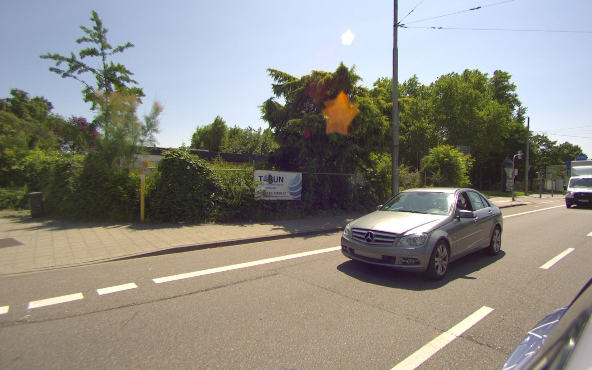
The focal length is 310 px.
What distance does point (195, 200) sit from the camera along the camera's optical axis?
10197 mm

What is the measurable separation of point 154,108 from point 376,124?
9.26 m

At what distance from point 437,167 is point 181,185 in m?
17.2

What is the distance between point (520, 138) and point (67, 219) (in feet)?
246

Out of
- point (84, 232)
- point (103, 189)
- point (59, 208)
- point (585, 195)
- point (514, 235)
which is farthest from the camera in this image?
point (585, 195)

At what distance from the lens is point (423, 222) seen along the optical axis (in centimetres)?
512

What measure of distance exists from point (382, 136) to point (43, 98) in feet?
125

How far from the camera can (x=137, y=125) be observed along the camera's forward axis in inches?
430

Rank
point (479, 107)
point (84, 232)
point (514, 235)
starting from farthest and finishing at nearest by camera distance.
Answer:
point (479, 107)
point (514, 235)
point (84, 232)

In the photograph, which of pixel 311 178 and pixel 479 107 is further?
pixel 479 107

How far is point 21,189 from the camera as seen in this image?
16.4 meters

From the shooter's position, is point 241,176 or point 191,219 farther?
point 241,176

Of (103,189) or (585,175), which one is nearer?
(103,189)

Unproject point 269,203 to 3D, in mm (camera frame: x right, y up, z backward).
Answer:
(-788, -768, -10877)

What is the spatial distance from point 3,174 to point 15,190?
6.24 ft

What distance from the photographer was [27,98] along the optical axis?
33.1 m

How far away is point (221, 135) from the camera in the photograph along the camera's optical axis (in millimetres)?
45662

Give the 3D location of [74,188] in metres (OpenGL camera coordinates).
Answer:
(-7.85, -0.26, -11.05)

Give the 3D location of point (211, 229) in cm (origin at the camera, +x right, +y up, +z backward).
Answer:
(-237, -136, -905)

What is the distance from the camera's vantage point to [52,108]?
35334mm

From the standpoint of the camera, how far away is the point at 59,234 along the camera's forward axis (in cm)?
804

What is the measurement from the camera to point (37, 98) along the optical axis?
3347 centimetres

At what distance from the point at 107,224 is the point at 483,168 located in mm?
83220
